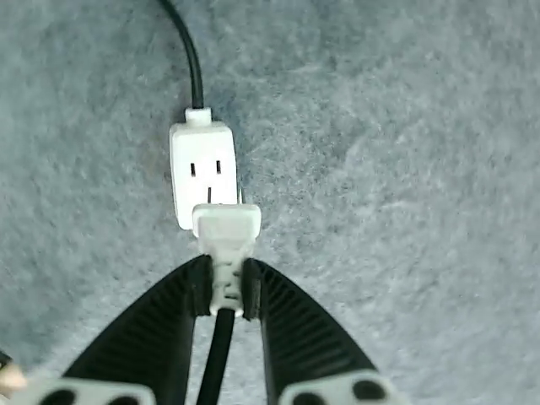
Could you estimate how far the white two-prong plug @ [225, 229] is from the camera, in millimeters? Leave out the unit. 130
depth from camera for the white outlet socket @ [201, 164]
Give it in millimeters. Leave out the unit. 197
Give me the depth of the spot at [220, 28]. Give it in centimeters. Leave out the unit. 19.1
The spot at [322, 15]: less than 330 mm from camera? Yes
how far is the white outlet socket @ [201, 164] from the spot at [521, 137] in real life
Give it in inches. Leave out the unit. 8.0
